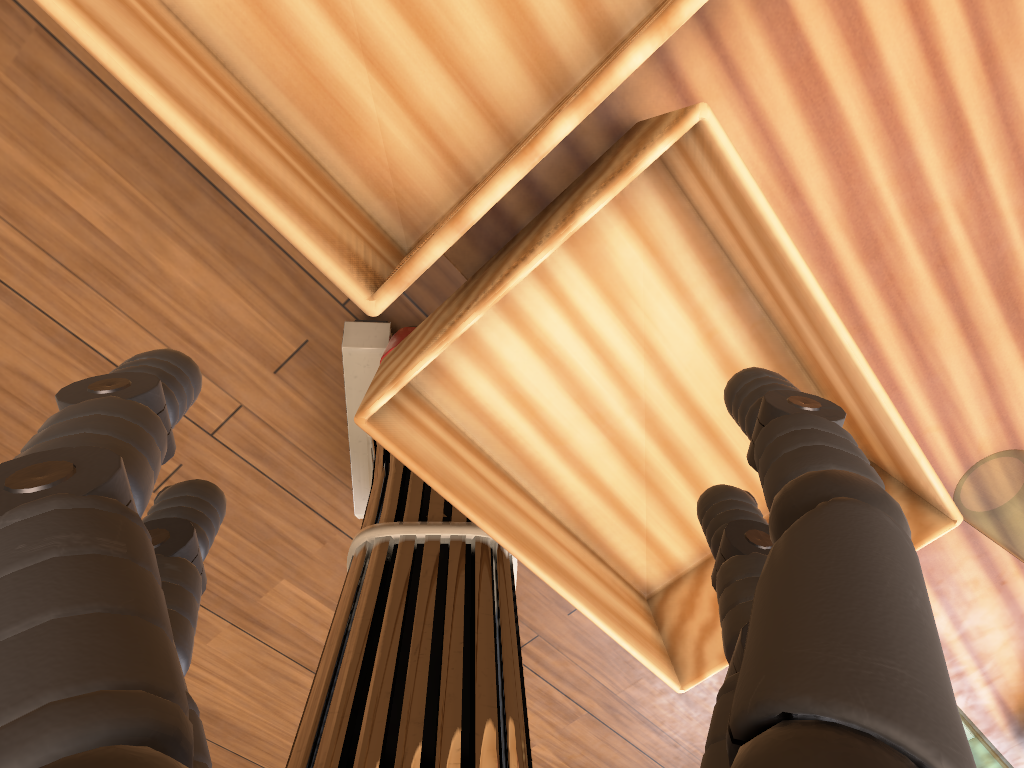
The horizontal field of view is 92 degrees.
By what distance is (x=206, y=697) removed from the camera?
5.588 ft

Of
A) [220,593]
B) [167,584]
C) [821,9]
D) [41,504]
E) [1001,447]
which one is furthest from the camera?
[220,593]

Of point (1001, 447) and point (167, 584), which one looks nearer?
point (167, 584)

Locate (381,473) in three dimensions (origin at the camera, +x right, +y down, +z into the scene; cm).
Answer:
(-23.5, 16.1, 89.4)

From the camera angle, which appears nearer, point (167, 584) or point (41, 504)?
point (41, 504)

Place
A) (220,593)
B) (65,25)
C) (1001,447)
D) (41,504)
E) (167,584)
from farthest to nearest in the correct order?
1. (220,593)
2. (1001,447)
3. (65,25)
4. (167,584)
5. (41,504)

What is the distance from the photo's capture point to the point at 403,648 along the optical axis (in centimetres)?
59.1

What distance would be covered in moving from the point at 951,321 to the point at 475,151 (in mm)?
479

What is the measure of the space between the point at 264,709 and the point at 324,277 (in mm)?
1565

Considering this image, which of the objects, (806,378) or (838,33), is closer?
(838,33)

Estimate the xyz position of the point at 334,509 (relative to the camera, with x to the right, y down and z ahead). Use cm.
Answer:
(-51.5, 36.4, 144.1)

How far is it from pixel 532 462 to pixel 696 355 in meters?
0.19

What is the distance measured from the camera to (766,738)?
4.4 cm

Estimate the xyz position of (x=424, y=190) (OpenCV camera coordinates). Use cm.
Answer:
(-7.0, -15.4, 39.5)

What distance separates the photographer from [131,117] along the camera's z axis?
3.378 feet

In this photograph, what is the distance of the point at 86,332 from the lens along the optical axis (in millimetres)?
1195

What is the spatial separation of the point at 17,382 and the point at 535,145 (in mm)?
1583

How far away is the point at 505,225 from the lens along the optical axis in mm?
418

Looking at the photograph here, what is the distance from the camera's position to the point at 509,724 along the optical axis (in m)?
0.51

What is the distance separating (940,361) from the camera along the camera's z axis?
19.59 inches

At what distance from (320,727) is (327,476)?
96.0 cm

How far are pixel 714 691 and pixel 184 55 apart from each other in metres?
2.29

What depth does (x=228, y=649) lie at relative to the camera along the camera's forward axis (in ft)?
5.33
